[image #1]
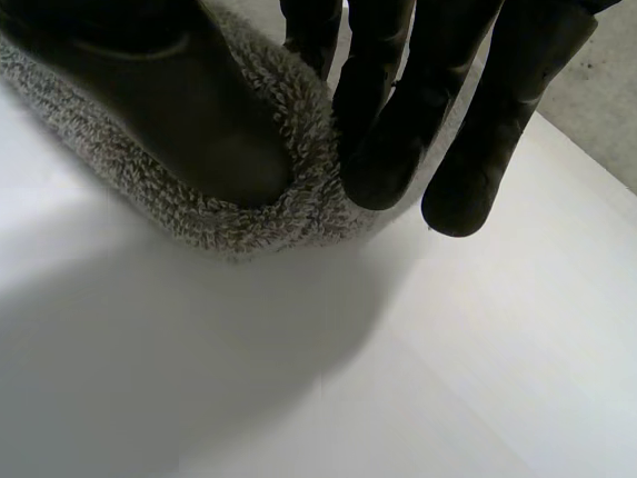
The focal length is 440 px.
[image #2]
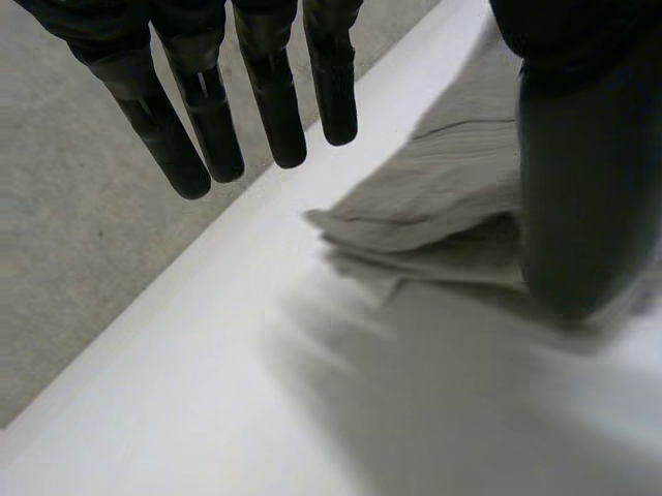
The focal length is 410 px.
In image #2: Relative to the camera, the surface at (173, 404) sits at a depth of 30 centimeters.
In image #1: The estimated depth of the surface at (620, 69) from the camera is 53 centimeters.
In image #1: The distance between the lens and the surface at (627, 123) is 54 centimeters.
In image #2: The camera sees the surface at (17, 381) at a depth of 54 centimeters.
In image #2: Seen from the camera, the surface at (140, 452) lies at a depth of 28 centimeters.
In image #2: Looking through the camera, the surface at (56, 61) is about 52 centimeters away.
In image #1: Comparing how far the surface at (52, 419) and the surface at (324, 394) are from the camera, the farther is the surface at (324, 394).
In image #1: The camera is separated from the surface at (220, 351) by 15 centimeters.
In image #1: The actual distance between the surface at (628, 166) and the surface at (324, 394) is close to 58 centimeters.
